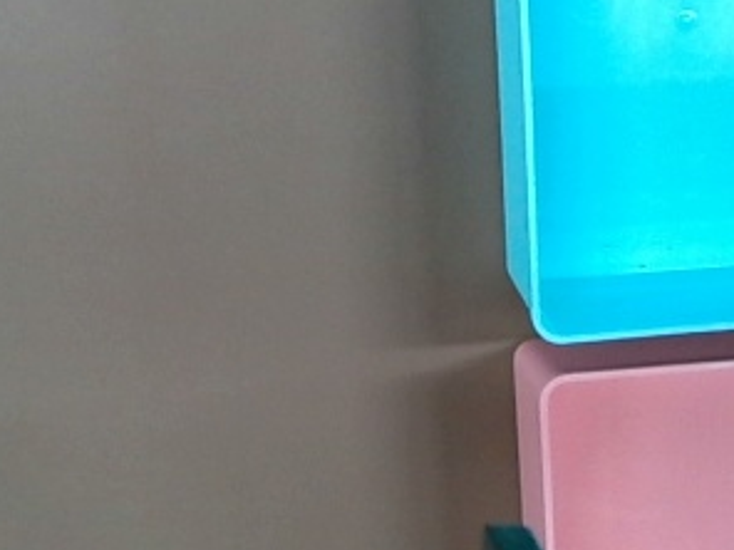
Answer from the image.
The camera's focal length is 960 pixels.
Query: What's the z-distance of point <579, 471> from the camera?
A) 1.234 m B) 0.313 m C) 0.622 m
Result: C
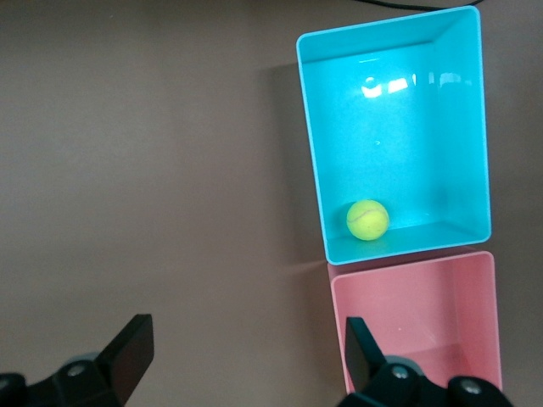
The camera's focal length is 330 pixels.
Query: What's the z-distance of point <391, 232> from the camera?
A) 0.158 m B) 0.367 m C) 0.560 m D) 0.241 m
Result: C
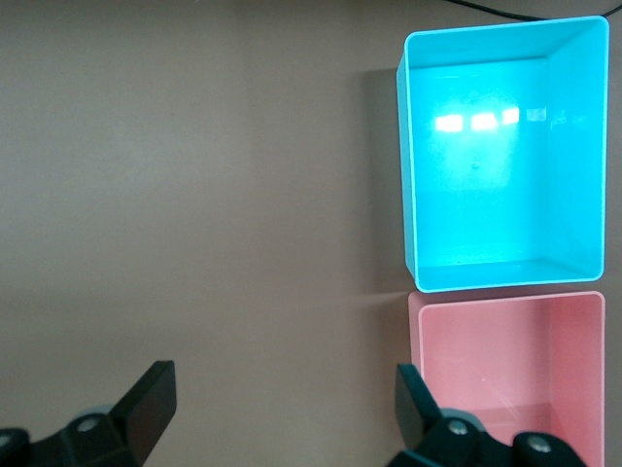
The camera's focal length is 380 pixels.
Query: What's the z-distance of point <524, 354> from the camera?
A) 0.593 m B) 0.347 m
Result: A
